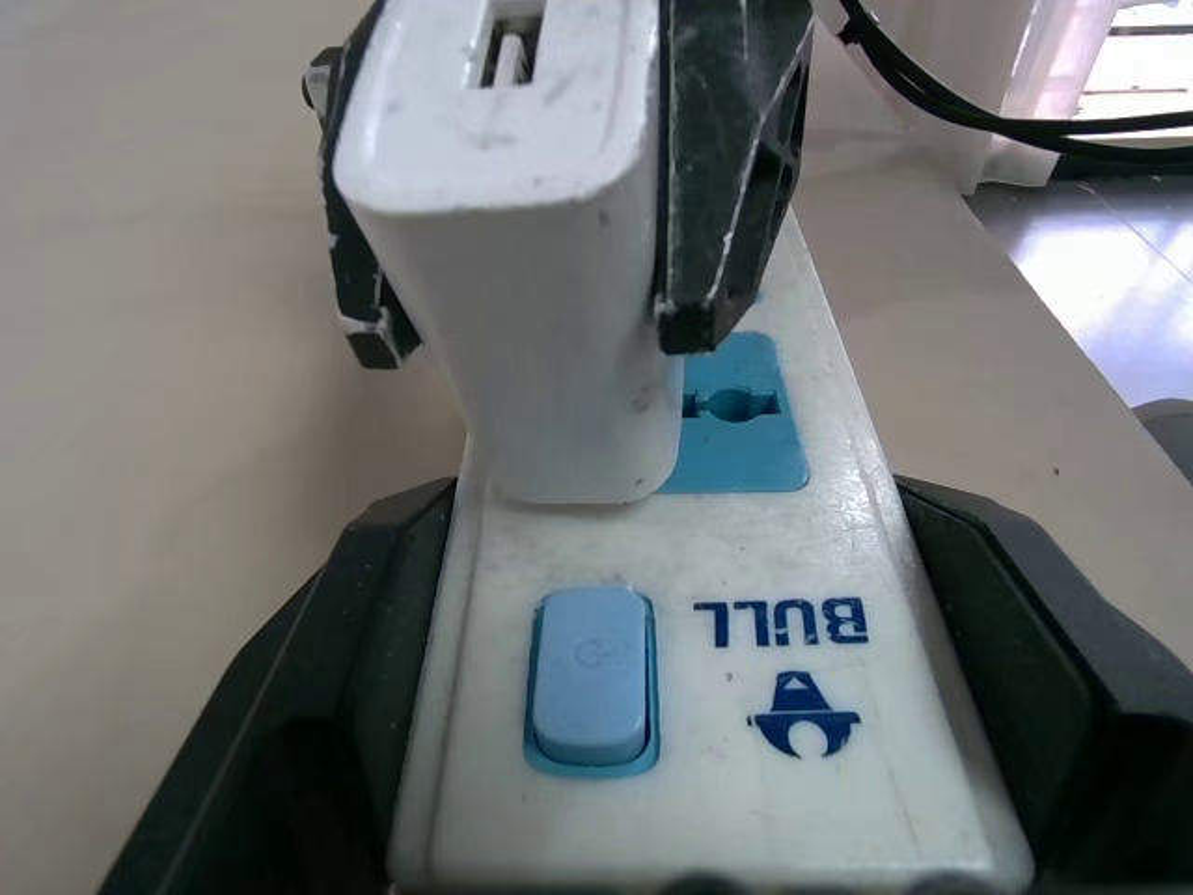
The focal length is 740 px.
| width of the blue switch seen at (x=589, y=675) in scene | 0.01 m |
| longest side of the blue switch seen at (x=589, y=675) | 0.02 m |
| further back: the small white rounded charger block seen at (x=494, y=168) or the blue switch seen at (x=589, y=675) | the blue switch |
